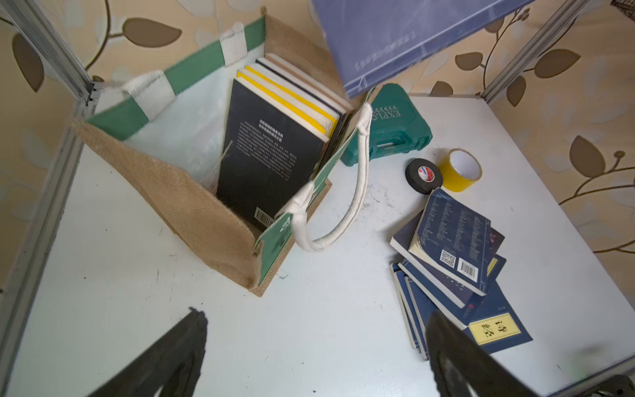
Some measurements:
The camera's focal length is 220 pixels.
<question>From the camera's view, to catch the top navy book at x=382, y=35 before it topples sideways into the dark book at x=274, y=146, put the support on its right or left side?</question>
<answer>left</answer>
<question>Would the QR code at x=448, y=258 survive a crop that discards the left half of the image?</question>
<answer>yes</answer>
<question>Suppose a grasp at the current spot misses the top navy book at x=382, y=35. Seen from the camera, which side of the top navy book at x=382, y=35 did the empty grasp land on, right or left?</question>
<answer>left</answer>
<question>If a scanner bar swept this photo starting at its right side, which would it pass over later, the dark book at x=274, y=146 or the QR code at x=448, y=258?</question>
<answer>the dark book</answer>
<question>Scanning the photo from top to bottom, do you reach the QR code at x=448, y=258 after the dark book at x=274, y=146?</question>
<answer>yes</answer>
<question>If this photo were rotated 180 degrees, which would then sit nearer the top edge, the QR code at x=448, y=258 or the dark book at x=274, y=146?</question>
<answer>the QR code</answer>
